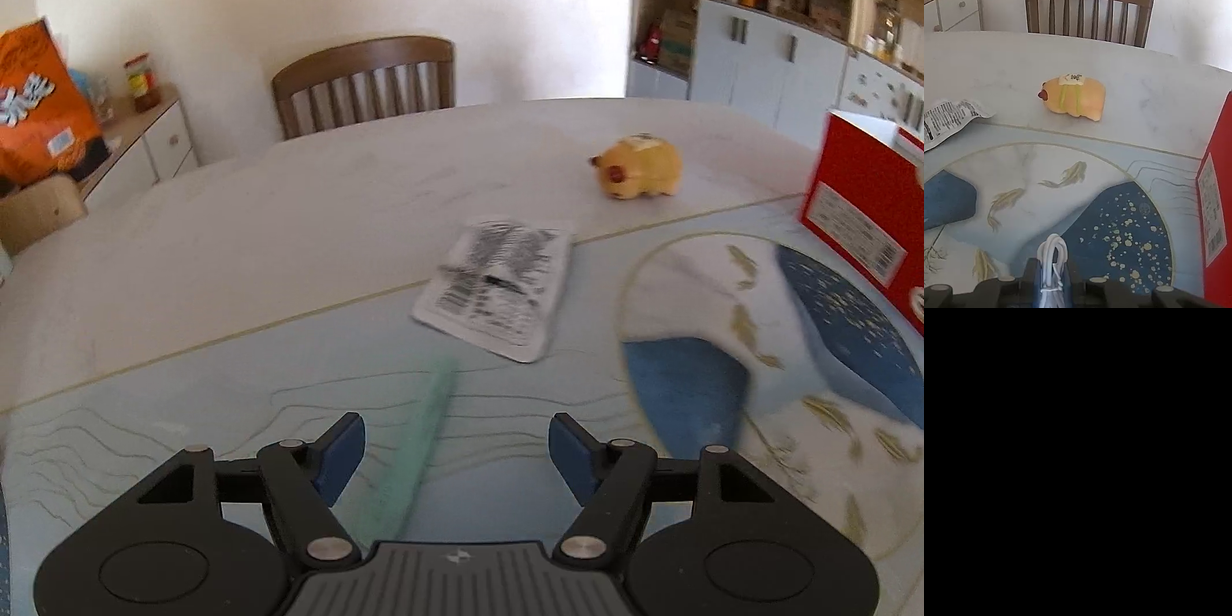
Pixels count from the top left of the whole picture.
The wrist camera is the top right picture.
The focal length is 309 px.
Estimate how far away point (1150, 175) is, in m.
0.296
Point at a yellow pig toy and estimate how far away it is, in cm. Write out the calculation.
Position in the image: (1076, 98)
Edge pixels: (1041, 88), (1104, 102)
Apparent span = √((1104 - 1041)² + (102 - 88)²) = 65 px
Actual span ≈ 7.3 cm
Depth = focal length · actual span / apparent span = 309 · 7.3 / 65 = 34.7 cm
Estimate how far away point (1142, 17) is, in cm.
92.5
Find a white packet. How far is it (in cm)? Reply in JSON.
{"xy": [943, 125], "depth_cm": 32.9}
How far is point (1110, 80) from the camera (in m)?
0.419
